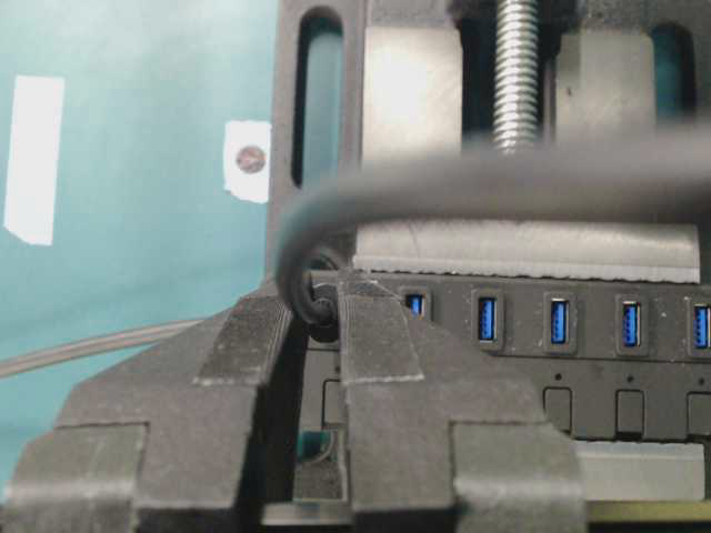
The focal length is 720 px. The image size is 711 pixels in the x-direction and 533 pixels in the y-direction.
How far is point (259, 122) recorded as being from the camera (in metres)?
0.26

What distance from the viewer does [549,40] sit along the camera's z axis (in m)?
0.24

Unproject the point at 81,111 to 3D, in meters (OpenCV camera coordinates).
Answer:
(-0.097, -0.059, 0.261)

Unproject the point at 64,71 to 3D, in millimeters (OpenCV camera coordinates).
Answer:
(-104, -74, 262)

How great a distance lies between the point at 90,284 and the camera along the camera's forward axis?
0.837ft

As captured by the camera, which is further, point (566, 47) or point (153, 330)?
point (566, 47)

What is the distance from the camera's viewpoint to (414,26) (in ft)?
0.79

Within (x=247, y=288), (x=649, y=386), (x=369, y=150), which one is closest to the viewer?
(x=649, y=386)

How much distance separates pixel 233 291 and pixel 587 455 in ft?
0.42

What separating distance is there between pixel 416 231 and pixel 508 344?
41mm

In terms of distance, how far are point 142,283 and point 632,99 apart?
179 mm

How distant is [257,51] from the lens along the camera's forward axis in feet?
0.87

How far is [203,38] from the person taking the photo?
0.27 meters

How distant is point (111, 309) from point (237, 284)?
0.147ft

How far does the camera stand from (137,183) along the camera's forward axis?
0.849 feet

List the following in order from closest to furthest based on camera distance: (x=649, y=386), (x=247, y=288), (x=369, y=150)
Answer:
(x=649, y=386), (x=369, y=150), (x=247, y=288)

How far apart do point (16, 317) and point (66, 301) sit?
0.02 metres

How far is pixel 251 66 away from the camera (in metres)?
0.26

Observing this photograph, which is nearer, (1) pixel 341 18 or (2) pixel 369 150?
(2) pixel 369 150

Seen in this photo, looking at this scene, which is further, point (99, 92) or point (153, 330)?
point (99, 92)

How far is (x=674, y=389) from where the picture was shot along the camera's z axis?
0.668 feet

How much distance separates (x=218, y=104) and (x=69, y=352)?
10.3cm

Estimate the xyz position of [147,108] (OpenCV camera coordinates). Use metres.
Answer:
(-0.074, -0.061, 0.262)
